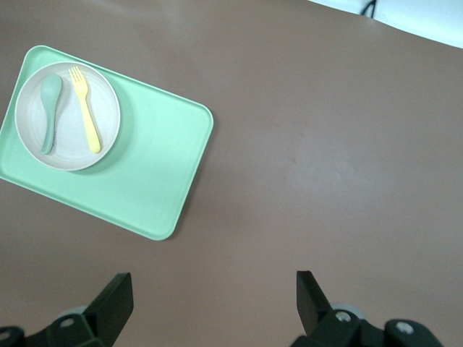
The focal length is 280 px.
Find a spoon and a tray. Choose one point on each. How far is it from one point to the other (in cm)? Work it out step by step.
Spoon: pixel (49, 108), depth ≈ 50.9 cm
Tray: pixel (159, 166), depth ≈ 52.1 cm
Gap across the image ≈ 22.6 cm
Depth gap = 52.1 - 50.9 = 1.2 cm
Total distance = √(gap across the image² + depth gap²) = √(22.6² + 1.2²) = 22.6 cm
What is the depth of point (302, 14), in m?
0.50
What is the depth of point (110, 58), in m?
0.52
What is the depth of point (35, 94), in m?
0.51
